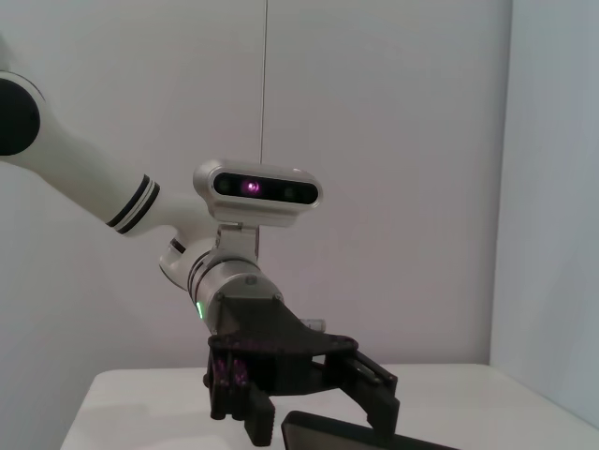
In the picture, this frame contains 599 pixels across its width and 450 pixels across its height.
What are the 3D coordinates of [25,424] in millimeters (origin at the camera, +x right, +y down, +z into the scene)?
(-385, 272, 786)

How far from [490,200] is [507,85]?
16.6 cm

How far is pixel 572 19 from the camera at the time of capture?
2.271 ft

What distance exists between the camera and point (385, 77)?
2.636 feet

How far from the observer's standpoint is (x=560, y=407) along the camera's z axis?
0.68 metres

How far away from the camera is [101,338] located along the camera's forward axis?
0.79 meters

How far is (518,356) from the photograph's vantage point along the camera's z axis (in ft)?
2.51

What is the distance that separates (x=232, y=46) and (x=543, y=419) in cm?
59.5

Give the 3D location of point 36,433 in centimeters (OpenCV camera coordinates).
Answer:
(-37.2, 28.5, 78.8)

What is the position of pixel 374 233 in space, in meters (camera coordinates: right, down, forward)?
(0.101, 0.011, 0.826)

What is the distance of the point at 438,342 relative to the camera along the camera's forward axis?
0.85 metres

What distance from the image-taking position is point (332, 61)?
0.79 metres

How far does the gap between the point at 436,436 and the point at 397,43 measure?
1.710 feet

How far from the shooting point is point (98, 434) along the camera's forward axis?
564 millimetres

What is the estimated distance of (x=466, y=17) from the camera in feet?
2.68

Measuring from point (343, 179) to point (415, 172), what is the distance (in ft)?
0.35

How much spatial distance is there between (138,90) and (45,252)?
0.814 ft

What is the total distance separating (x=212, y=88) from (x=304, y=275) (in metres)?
0.29
